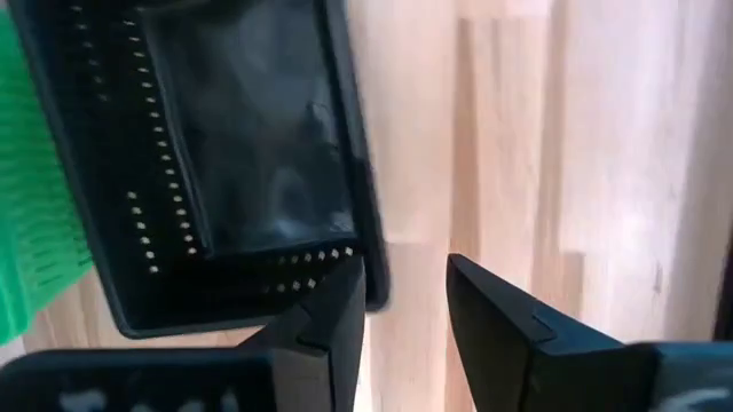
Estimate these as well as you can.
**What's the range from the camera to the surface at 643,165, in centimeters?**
18.6 cm.

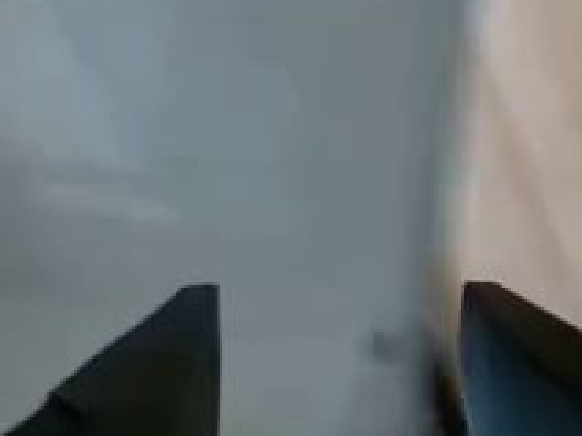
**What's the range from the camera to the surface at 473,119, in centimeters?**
33.2 cm.

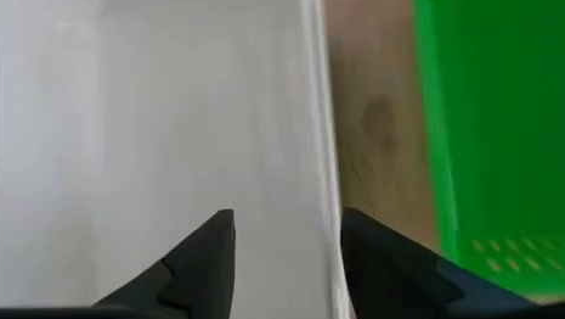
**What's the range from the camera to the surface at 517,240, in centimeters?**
20.3 cm.

